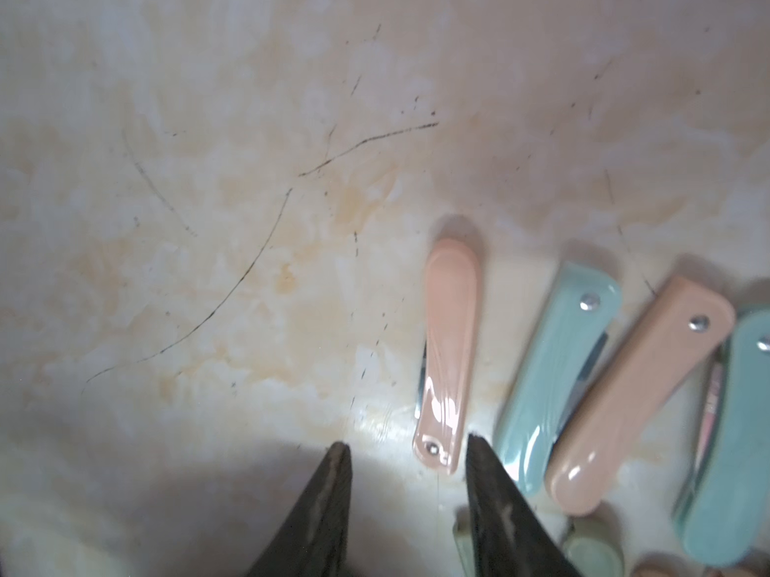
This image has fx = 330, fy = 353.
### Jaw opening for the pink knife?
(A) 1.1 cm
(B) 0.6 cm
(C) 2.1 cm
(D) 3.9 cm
C

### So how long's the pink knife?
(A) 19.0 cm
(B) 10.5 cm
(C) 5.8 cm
B

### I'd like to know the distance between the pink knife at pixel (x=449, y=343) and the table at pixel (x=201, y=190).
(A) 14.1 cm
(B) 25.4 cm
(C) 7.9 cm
A

